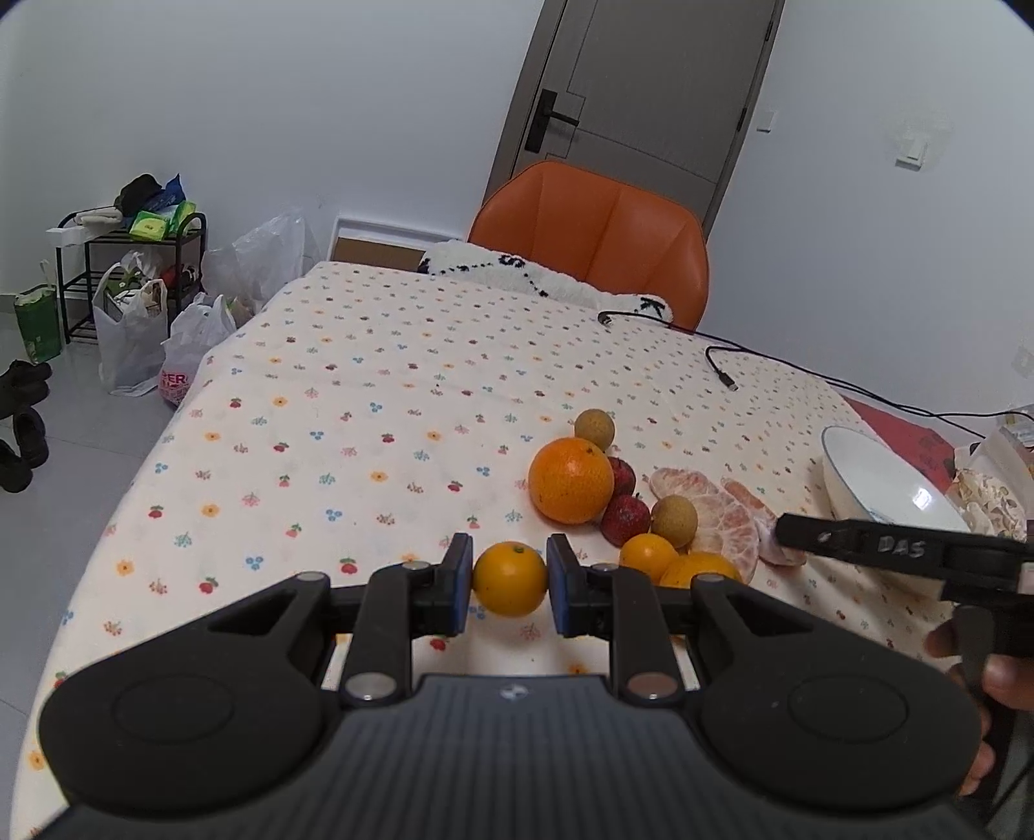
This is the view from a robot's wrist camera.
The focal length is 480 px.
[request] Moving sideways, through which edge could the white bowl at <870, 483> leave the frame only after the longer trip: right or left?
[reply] left
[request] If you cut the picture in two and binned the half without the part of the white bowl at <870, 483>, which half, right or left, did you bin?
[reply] left
